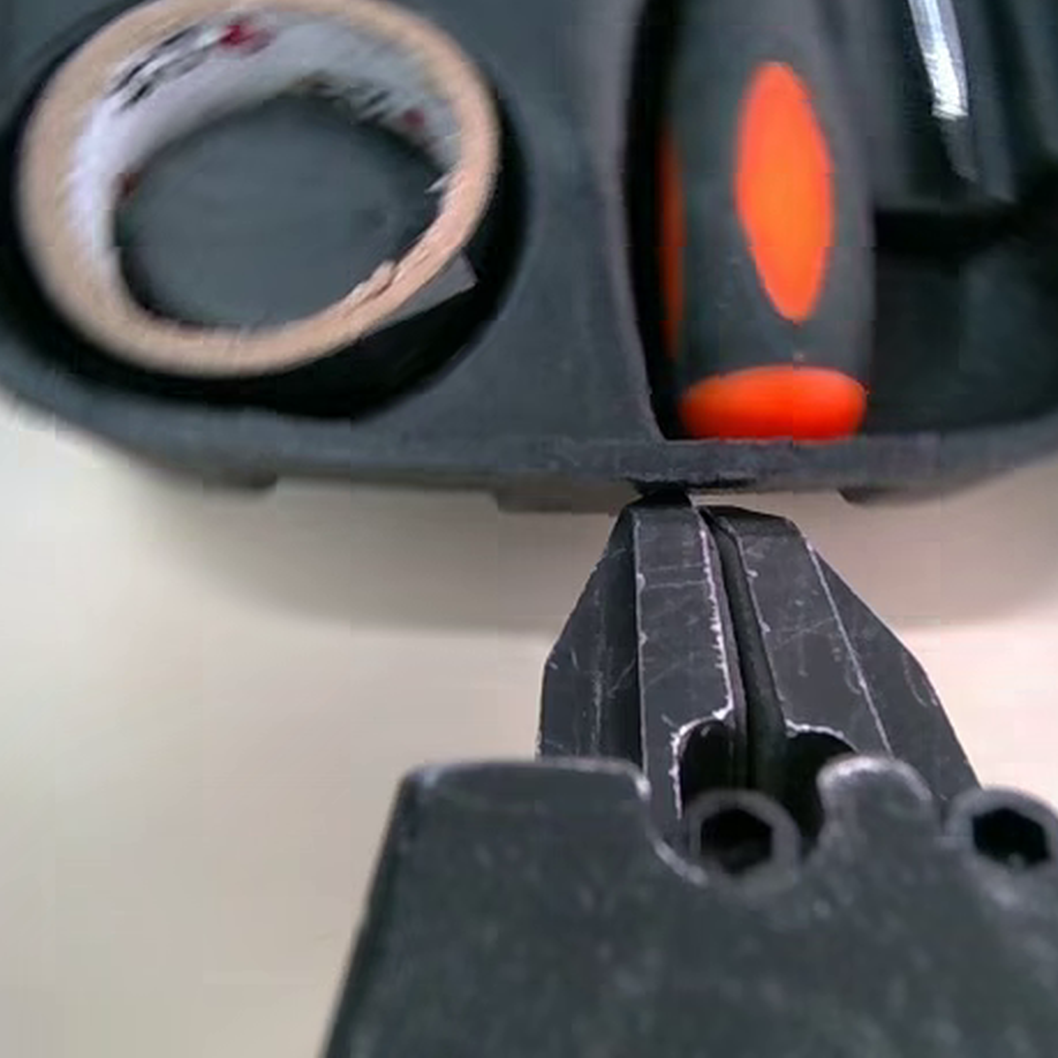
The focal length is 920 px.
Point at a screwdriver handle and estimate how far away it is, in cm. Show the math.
Position in the image: (747, 229)
Edges: (662, 197), (870, 197)
Size in the image = 870 − 662 = 208 px
Actual size ≈ 2.6 cm
Depth = focal length × actual size / size in the image = 920 × 2.6 / 208 = 11.5 cm
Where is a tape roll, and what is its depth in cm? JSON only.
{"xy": [252, 169], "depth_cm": 11.5}
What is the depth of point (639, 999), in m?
0.04
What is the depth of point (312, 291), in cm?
10.9
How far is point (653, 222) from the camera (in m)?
0.12
